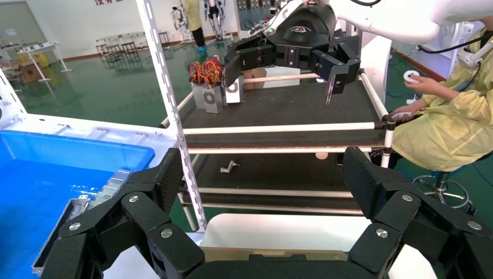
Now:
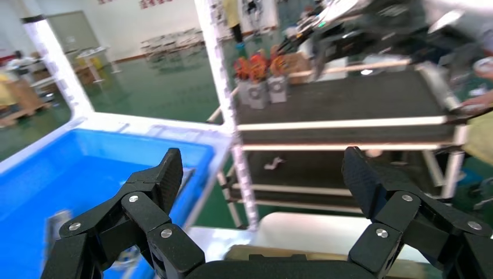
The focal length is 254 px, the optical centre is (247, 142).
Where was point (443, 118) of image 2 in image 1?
[376, 124]
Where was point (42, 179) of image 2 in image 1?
out of view
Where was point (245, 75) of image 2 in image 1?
[200, 79]
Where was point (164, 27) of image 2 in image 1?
[121, 26]
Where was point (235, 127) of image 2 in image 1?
[179, 130]
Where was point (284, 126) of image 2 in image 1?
[236, 130]
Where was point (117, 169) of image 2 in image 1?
[53, 173]
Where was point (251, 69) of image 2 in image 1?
[206, 74]
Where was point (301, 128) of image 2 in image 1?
[252, 132]
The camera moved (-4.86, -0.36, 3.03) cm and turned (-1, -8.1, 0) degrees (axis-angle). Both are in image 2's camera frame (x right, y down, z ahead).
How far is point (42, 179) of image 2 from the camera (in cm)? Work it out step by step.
Match in image 1: out of view, so can't triangulate
Depth ≈ 51.2 cm
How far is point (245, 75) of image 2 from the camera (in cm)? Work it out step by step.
Match in image 1: (200, 79)
Lens distortion: small
With the camera's turn undone = (200, 79) rotated by (1, 8.1, 0) degrees = (236, 75)
Parallax in x = 236 - 245 = -9 px, too small to triangulate
Depth ≈ 146.8 cm
